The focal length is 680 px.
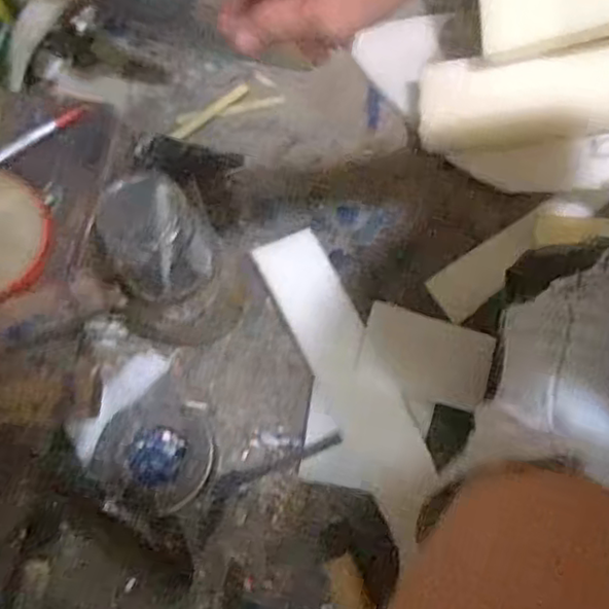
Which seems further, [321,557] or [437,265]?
[437,265]

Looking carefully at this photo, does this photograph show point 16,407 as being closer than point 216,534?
Yes

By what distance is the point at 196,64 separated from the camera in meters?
0.823

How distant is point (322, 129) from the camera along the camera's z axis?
77.8cm

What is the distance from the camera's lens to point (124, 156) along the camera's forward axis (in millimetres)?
602

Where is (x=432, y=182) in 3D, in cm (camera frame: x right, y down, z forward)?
(14.0, -13.1, 73.8)

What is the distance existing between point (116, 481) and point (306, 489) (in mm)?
181

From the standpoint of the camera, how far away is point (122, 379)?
27.78 inches

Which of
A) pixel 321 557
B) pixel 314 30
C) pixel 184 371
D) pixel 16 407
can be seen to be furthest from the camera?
pixel 184 371

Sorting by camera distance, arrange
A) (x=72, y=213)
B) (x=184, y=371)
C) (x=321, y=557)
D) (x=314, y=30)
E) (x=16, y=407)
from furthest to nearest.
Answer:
1. (x=184, y=371)
2. (x=321, y=557)
3. (x=72, y=213)
4. (x=16, y=407)
5. (x=314, y=30)

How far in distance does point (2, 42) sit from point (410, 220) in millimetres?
499

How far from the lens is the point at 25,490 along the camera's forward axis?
1.839ft

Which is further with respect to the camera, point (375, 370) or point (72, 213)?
point (375, 370)

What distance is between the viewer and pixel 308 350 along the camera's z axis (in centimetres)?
69.7

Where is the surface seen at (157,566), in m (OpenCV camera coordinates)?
(-0.136, 0.246, 0.643)

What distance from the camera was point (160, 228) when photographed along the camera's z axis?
1.926 feet

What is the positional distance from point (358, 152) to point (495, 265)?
0.659 feet

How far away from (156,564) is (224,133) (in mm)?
459

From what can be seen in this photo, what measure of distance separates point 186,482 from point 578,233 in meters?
0.468

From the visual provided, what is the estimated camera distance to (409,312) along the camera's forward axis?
69.2 centimetres

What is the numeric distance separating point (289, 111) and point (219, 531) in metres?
0.456

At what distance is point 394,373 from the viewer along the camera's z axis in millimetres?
660

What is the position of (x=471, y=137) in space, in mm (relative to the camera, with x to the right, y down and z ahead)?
(177, -174, 713)
